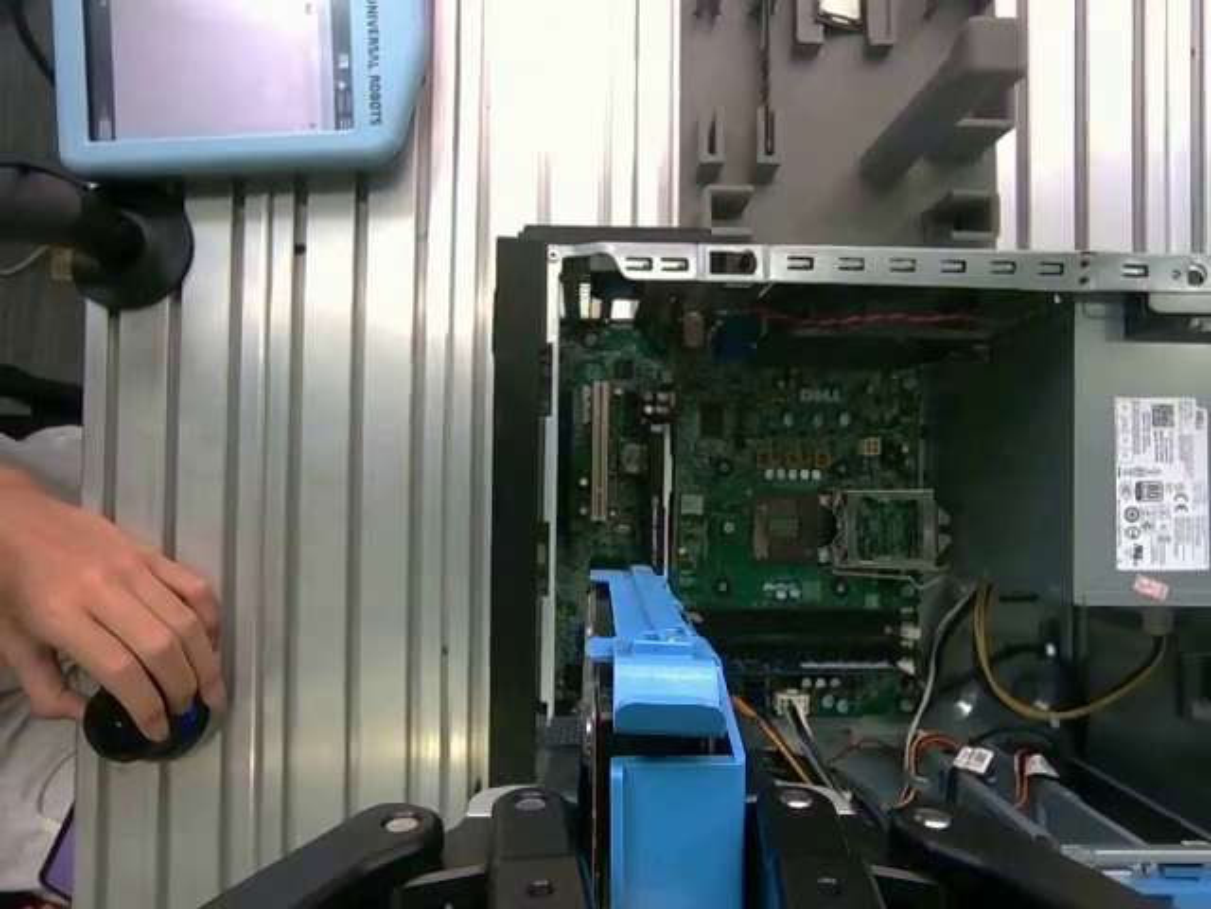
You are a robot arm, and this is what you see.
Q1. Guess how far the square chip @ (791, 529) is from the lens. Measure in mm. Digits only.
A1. 469

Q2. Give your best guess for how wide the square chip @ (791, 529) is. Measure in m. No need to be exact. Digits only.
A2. 0.05

